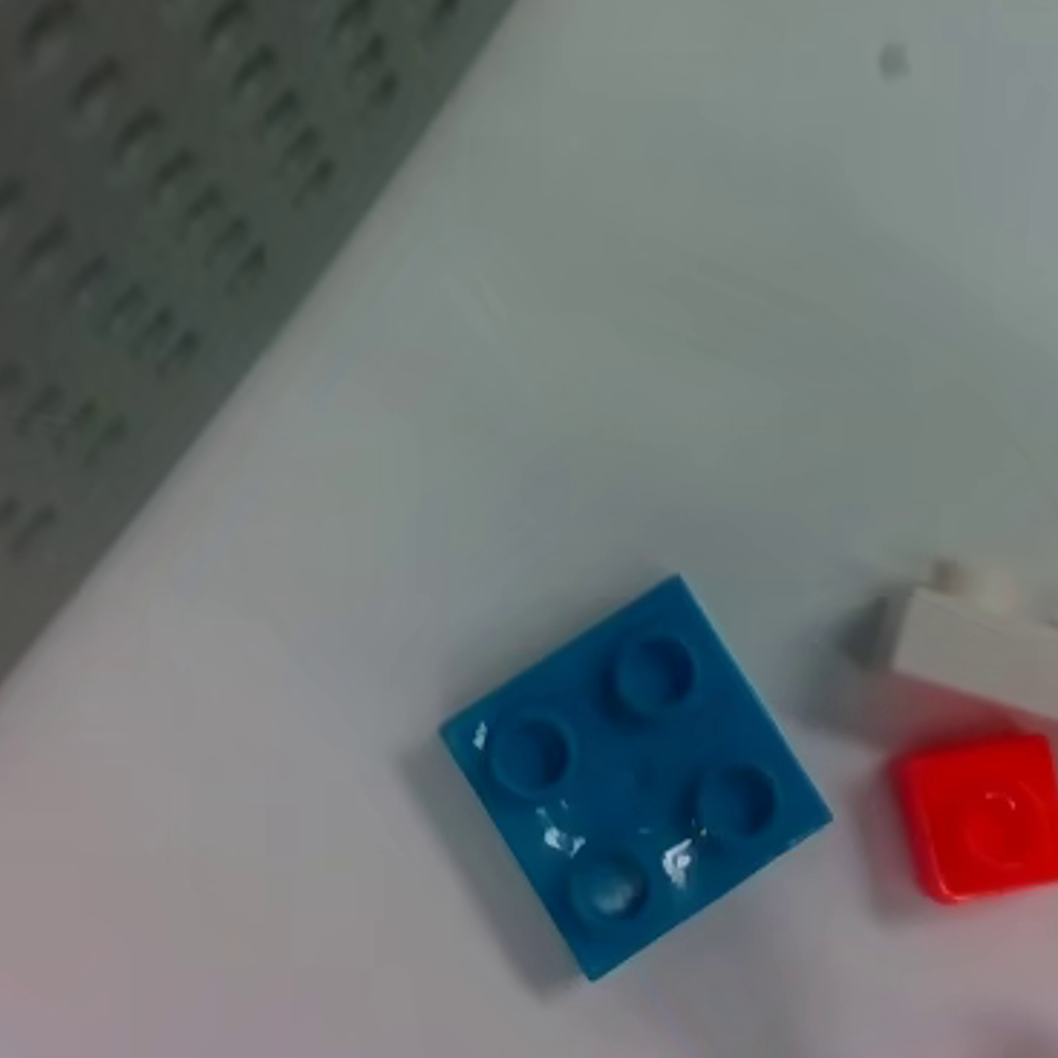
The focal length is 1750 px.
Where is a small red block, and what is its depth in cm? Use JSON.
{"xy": [984, 799], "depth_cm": 18.9}
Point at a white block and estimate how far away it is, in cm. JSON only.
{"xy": [975, 638], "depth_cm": 18.6}
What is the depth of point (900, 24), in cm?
20.9
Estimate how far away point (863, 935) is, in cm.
19.4
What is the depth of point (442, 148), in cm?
20.5
